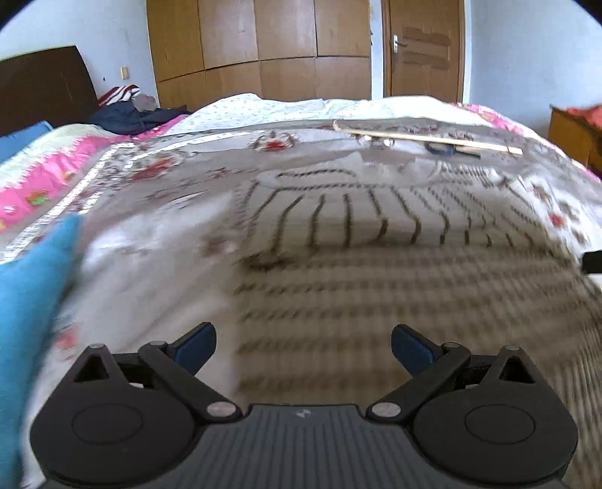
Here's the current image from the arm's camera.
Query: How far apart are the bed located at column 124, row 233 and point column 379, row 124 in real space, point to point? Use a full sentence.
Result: In the real scene, the bed located at column 124, row 233 and point column 379, row 124 are separated by 66.3 cm, point to point.
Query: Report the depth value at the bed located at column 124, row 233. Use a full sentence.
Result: Relative to the camera, the bed located at column 124, row 233 sits at a depth of 28.2 cm.
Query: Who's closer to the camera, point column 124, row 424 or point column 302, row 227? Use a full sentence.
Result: Of point column 302, row 227 and point column 124, row 424, the one nearer the lens is point column 124, row 424.
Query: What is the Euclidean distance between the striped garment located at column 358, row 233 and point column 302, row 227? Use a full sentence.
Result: The estimated distance from point column 302, row 227 to the striped garment located at column 358, row 233 is 5.0 cm.
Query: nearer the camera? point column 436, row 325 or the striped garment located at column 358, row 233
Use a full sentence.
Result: In the comparison between point column 436, row 325 and the striped garment located at column 358, row 233, the closer to the camera is point column 436, row 325.
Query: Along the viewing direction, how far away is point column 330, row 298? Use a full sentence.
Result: From the viewpoint of this photo, point column 330, row 298 is 20.5 cm away.
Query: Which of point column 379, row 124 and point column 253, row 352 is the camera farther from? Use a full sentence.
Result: Of point column 379, row 124 and point column 253, row 352, the camera is farther from point column 379, row 124.
